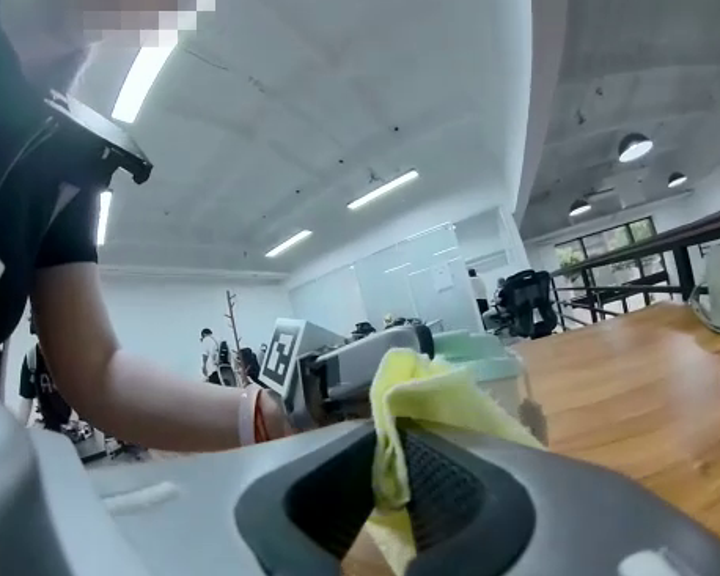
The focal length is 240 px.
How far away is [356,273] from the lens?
4.971m

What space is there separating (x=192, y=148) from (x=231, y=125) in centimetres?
67.8

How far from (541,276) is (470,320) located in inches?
71.24

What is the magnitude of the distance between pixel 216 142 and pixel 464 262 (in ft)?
13.924

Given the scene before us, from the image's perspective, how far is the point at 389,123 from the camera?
3.157m

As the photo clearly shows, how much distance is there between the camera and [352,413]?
6.26 inches

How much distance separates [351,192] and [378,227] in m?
0.888

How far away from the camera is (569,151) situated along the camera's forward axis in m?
3.339

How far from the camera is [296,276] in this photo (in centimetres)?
590.0

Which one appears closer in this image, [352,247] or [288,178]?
[288,178]

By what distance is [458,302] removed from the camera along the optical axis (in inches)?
153.65

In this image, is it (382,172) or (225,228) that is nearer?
(382,172)

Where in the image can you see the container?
[494,364]

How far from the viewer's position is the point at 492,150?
3.396m

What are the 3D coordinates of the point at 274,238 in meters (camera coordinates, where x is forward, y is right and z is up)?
(5.741, -2.111, 1.219)

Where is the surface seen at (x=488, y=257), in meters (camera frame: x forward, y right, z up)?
(4.080, 2.400, 0.607)

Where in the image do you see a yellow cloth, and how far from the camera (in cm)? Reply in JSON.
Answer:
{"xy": [409, 400], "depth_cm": 9.5}

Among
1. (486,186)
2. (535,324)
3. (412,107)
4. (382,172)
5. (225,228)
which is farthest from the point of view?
(225,228)

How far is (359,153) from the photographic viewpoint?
368.2 cm
